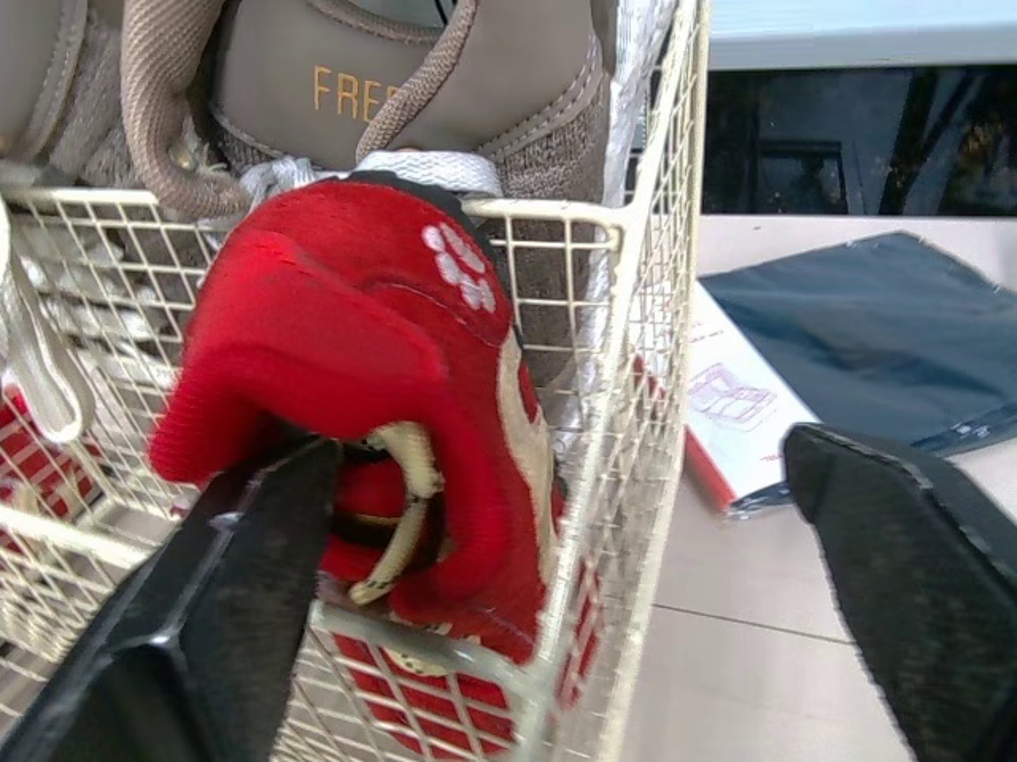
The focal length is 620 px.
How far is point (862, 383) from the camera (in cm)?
32.5
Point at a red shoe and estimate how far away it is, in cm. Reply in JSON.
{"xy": [351, 318], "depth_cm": 8.0}
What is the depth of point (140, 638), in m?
0.057
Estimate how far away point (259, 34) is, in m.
0.126
